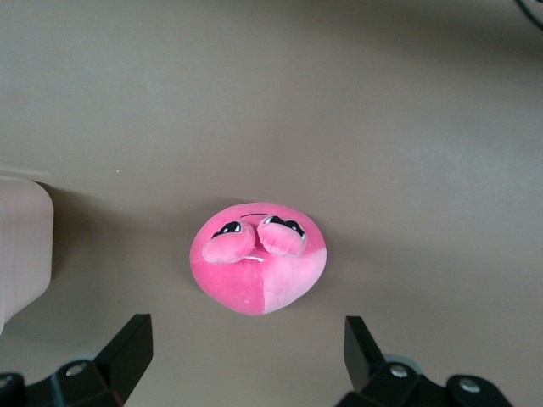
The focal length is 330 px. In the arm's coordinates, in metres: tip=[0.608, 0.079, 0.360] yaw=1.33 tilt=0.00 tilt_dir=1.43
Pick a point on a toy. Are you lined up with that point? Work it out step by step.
Toy: pixel (259, 259)
Where the gripper would land: (261, 240)
Error right in the picture: about -0.004 m
Error up in the picture: about -0.029 m
Picture right, in the arm's axes = (cos(yaw), sin(yaw)) = (cos(1.33), sin(1.33)) = (0.238, 0.971)
Picture up, in the arm's axes = (-sin(yaw), cos(yaw)) = (-0.971, 0.238)
Move = error right * picture right + error up * picture up = -0.004 * (0.238, 0.971) + (-0.029) * (-0.971, 0.238) = (0.027, -0.011) m
Goal = tip + move = (0.608, 0.079) + (0.027, -0.011) = (0.635, 0.068) m
Length of the move = sqrt(0.027^2 + (-0.011)^2) = 0.029 m
Lined up (within 0.02 m)? 0.029 >= 0.02, so no
